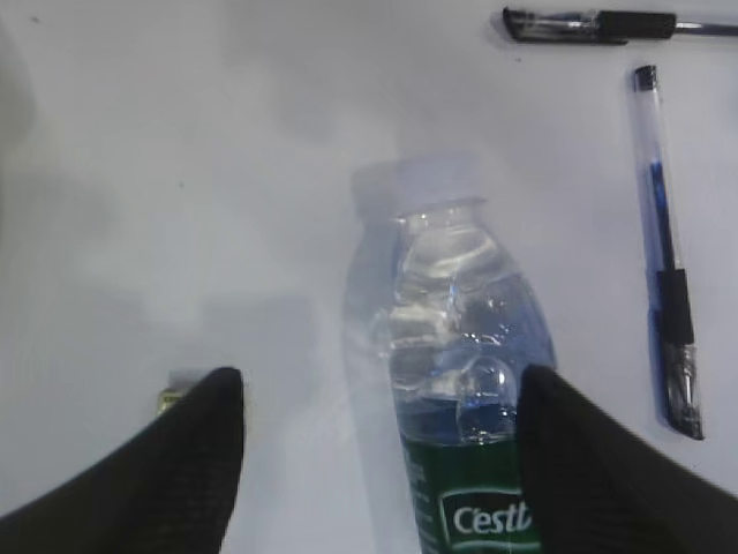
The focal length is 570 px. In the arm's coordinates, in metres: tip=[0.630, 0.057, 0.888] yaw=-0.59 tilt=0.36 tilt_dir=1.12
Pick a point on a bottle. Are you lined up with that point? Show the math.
Bottle: at (477, 294)
Where the gripper would land: (388, 337)
Gap right in the picture ≈ 0.034 m
Gap up in the picture ≈ 0.017 m
Picture right, in the arm's axes = (cos(yaw), sin(yaw)) = (cos(-0.59), sin(-0.59)) = (0.831, -0.556)
Picture up, in the arm's axes = (-sin(yaw), cos(yaw)) = (0.556, 0.831)
Move = gap right × picture right + gap up × picture up = 0.034 × (0.831, -0.556) + 0.017 × (0.556, 0.831) = (0.038, -0.005) m
Target = tip + move = (0.630, 0.057) + (0.038, -0.005) = (0.668, 0.052) m
Distance to move = √(0.038² + (-0.005)²) = 0.038 m
Lined up (within 0.02 m)? 0.038 ≥ 0.02, so no
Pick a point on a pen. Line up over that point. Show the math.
Pen: at (675, 331)
Where the gripper would land: (388, 337)
Gap right in the picture ≈ 0.109 m
Gap up in the picture ≈ 0.004 m
Picture right, in the arm's axes = (cos(yaw), sin(yaw)) = (cos(-0.59), sin(-0.59)) = (0.831, -0.556)
Picture up, in the arm's axes = (-sin(yaw), cos(yaw)) = (0.556, 0.831)
Move = gap right × picture right + gap up × picture up = 0.109 × (0.831, -0.556) + 0.004 × (0.556, 0.831) = (0.093, -0.057) m
Target = tip + move = (0.630, 0.057) + (0.093, -0.057) = (0.723, 0.000) m
Distance to move = √(0.093² + (-0.057)²) = 0.109 m
Lined up to begin with (within 0.02 m)? 0.109 ≥ 0.02, so no
